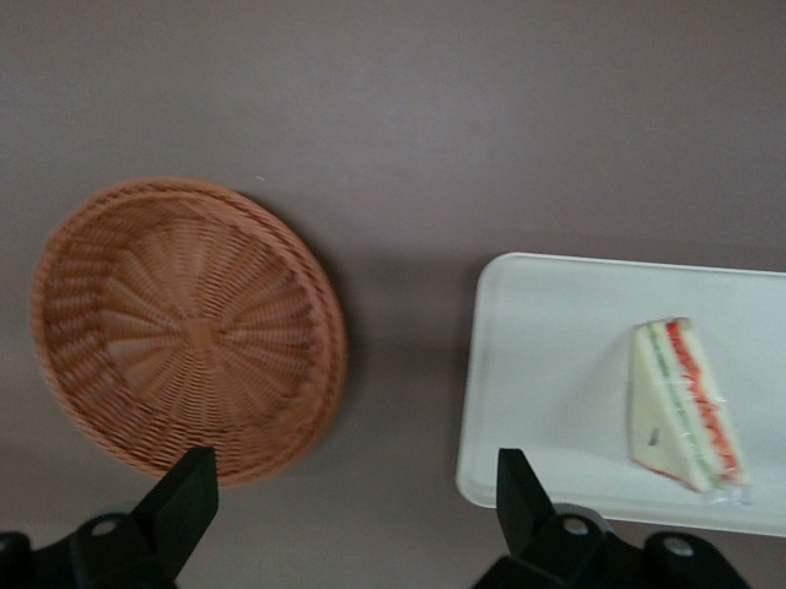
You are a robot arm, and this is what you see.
(1) State whether the tray near (539, 368) appears left or right of the gripper.
A) right B) left
Solution: A
(2) From the jaws, how far left or right is the basket near (184, 325)?
A) left 19 centimetres B) right 19 centimetres
Solution: A
(3) In the approach direction, what's the distance between the fingertips and the basket near (184, 325)?
A) 18 centimetres B) 30 centimetres C) 11 centimetres
Solution: B
